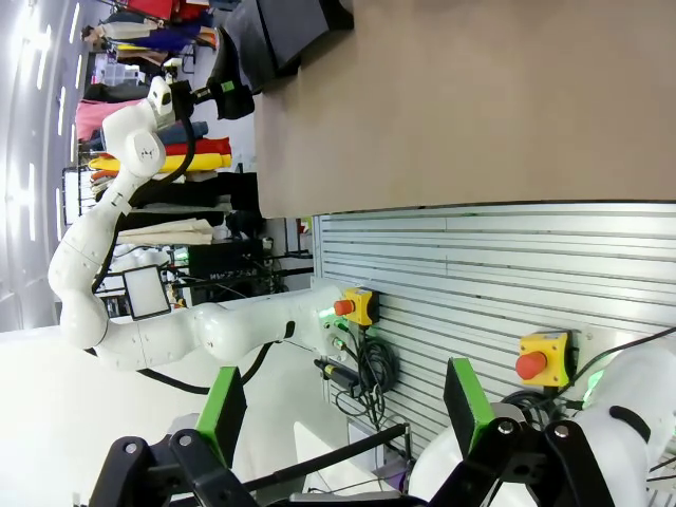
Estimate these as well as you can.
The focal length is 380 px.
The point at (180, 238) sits 203 cm from the camera.
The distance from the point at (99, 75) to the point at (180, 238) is 365 cm.
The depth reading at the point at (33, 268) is 348 cm.
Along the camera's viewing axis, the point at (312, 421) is 132 cm out.
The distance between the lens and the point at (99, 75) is 388 cm.
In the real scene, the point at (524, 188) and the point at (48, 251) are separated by 496 cm, point to point.
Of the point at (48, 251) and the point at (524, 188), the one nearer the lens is the point at (524, 188).
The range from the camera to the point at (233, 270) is 333 cm.
